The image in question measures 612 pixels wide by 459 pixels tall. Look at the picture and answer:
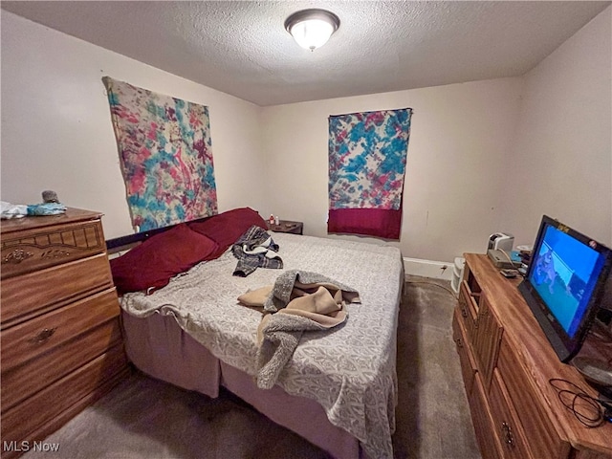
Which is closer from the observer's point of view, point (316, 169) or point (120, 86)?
point (120, 86)

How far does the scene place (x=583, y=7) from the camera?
1350mm

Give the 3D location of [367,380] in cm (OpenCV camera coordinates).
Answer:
(25, 61, 103)

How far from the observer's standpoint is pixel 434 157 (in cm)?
293

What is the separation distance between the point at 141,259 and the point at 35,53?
1369mm

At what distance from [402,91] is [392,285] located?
230 centimetres

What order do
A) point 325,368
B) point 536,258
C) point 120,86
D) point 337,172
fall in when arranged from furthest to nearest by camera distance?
1. point 337,172
2. point 120,86
3. point 536,258
4. point 325,368

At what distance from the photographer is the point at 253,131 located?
3557 millimetres

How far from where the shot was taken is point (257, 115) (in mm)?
3615

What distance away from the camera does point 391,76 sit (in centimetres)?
244

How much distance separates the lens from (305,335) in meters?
1.27

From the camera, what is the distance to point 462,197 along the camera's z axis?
9.56 feet

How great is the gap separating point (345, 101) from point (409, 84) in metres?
0.77

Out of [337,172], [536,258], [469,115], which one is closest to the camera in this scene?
[536,258]

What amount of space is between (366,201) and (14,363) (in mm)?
3162

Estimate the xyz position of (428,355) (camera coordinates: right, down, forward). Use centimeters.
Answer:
(93, 95, 193)

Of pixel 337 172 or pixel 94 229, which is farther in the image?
pixel 337 172

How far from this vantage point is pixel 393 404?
122cm

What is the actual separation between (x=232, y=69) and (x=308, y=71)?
657 millimetres

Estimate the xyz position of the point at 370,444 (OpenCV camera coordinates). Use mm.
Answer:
(262, 870, 1035)

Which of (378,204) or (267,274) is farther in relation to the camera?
(378,204)

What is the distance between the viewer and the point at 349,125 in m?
3.17

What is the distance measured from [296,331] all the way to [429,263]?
2.51 m
